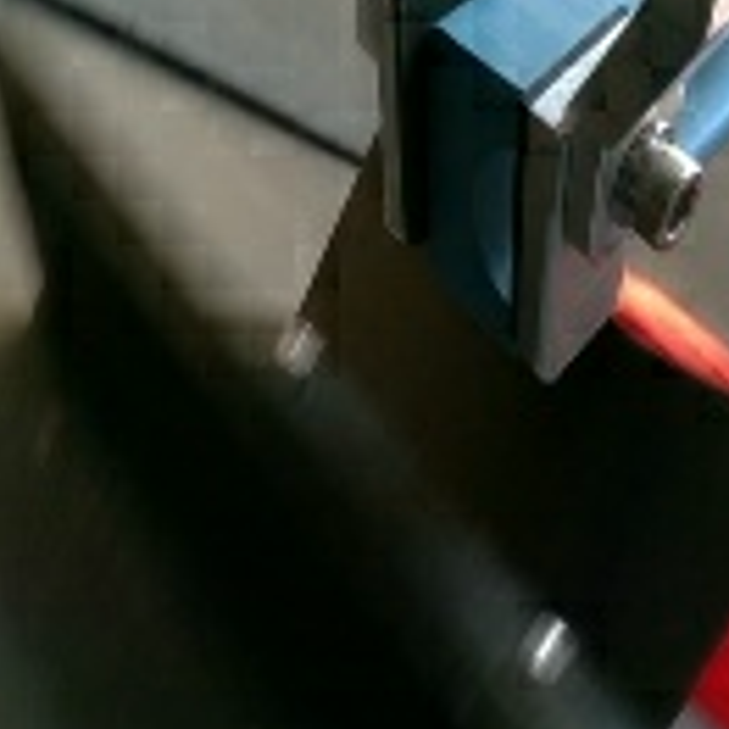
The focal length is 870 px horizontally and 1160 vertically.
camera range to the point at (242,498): 12 cm
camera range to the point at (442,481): 20 cm
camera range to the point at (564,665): 18 cm
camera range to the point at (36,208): 14 cm
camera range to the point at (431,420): 20 cm
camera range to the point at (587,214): 12 cm
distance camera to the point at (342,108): 47 cm
